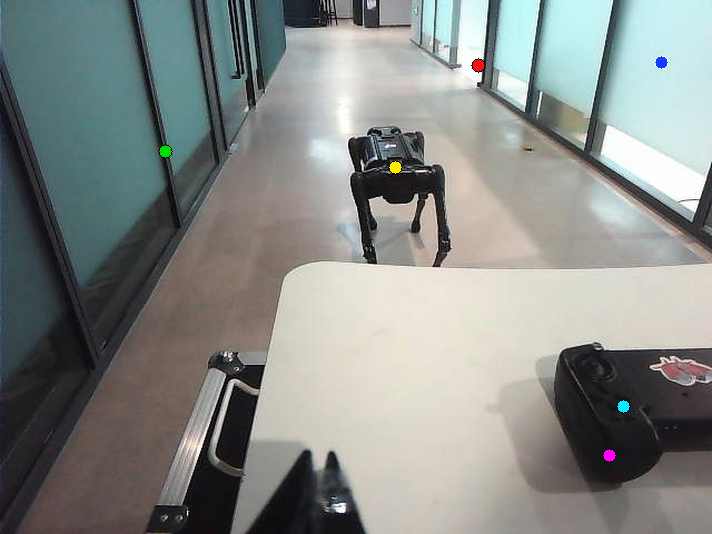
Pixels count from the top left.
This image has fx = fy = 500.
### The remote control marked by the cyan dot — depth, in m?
0.36m.

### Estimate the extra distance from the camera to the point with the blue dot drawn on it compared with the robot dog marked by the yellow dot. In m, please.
I'd say 0.80m.

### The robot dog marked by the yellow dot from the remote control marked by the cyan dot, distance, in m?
1.48m

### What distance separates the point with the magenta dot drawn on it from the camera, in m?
Its depth is about 0.34m.

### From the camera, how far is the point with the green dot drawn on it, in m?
2.22m or so.

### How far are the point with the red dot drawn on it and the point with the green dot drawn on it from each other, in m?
Straight line: 4.46m.

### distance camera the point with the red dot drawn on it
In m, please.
That's 5.70m.

